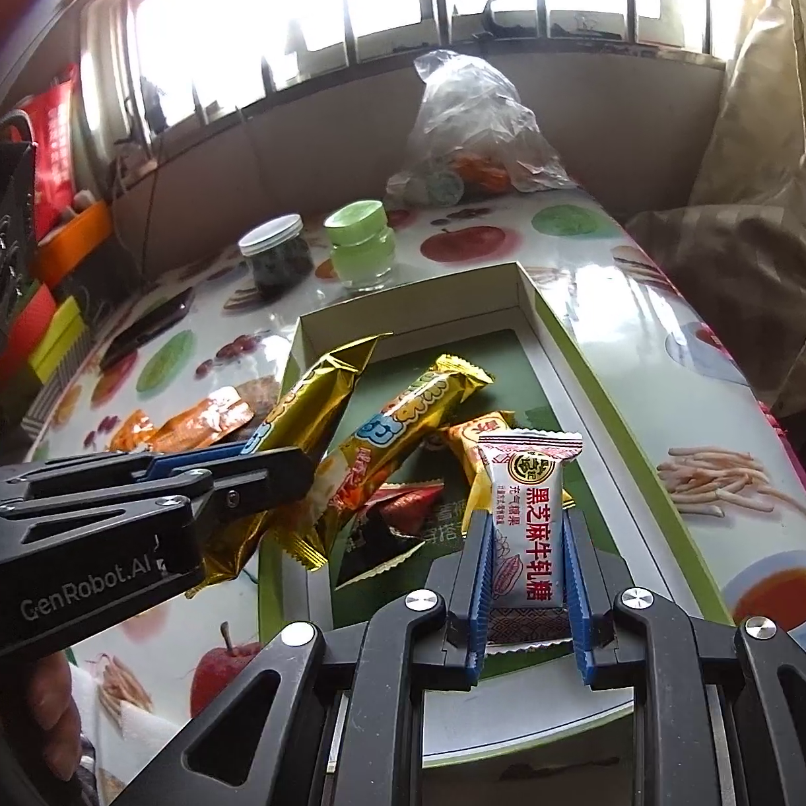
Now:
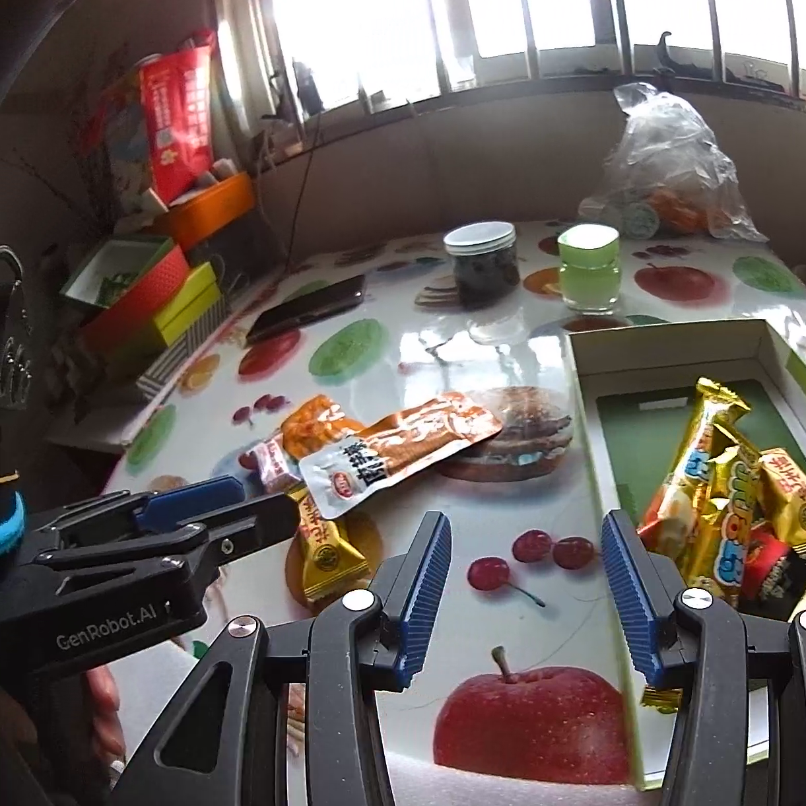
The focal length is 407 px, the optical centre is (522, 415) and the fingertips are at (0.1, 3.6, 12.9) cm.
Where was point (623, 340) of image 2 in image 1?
[354, 311]
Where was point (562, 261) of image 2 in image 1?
[332, 243]
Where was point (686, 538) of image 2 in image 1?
[329, 500]
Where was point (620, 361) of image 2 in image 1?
[360, 333]
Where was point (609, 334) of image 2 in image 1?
[339, 308]
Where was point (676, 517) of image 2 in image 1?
[324, 477]
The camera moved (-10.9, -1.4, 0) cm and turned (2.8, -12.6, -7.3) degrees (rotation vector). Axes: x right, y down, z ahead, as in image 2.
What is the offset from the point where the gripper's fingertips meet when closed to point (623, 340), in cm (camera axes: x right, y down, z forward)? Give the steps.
Match in image 1: (354, 311)
Lens distortion: too large to triangulate
Depth by eye ≈ 25.7 cm
Right of the camera ≈ 6.6 cm
Down from the camera ≈ -4.9 cm
Offset = (right, down, depth) − fingertips = (6.6, -4.9, 25.7) − (0.1, 3.6, 12.9) = (6.5, -8.5, 12.8) cm
Would the fingertips close on that exact spot? no
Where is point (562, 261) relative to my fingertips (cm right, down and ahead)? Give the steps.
Match in image 1: (332, 243)
Lens distortion: too large to triangulate
Depth by eye ≈ 33.2 cm
Right of the camera ≈ 3.4 cm
Down from the camera ≈ -13.3 cm
Offset = (right, down, depth) − fingertips = (3.4, -13.3, 33.2) − (0.1, 3.6, 12.9) = (3.3, -16.9, 20.3) cm
Would the fingertips close on that exact spot? no
